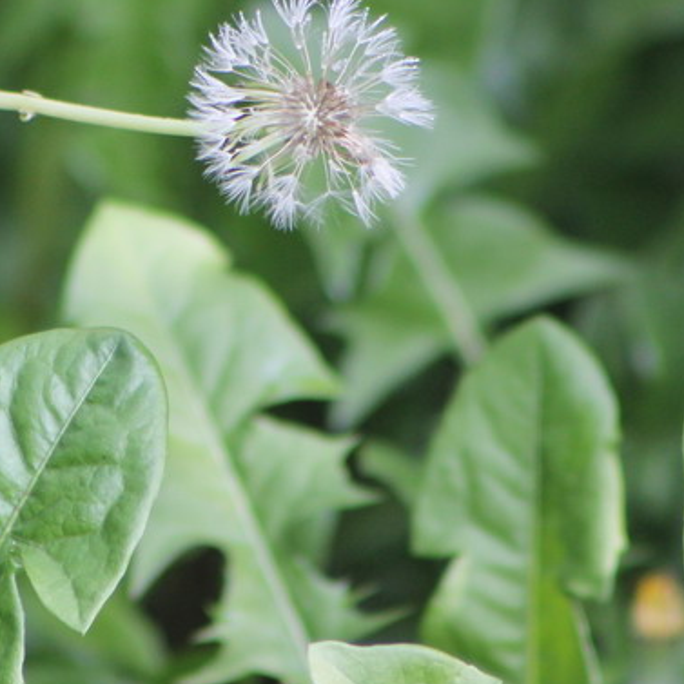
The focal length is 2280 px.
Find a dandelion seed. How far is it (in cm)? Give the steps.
Position in the image: (305, 107)
Edges: (229, 200), (381, 19)
Apparent size = √((381 - 229)² + (200 - 19)²) = 236 px
Actual size ≈ 3.8 cm
Distance = focal length · actual size / apparent size = 2280 · 3.8 / 236 = 36.7 cm
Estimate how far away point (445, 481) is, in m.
0.41
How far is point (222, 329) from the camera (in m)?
0.43
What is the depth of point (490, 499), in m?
0.41
